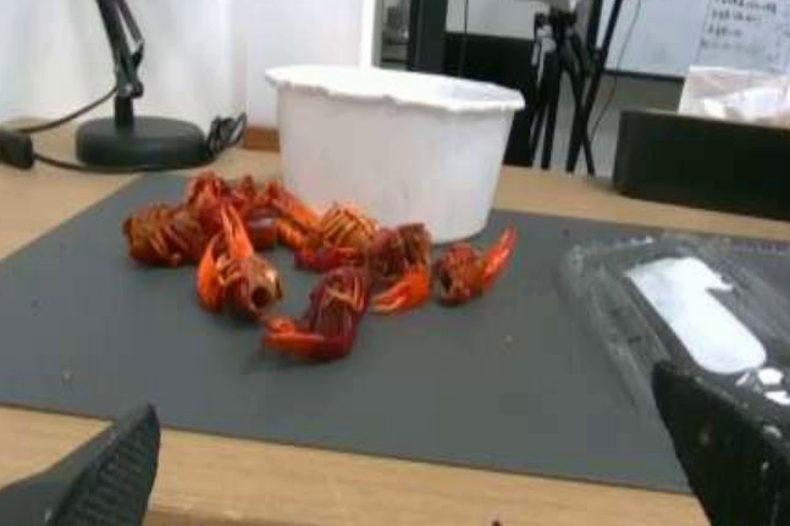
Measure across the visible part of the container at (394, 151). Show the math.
Real span ~ 18.2 cm
Edge pixels: (280, 134), (500, 168)
Apparent span = sqrt((500 - 280)**2 + (168 - 134)**2) = 223 px
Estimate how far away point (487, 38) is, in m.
2.50
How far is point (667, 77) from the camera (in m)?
2.41
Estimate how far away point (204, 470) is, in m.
0.24
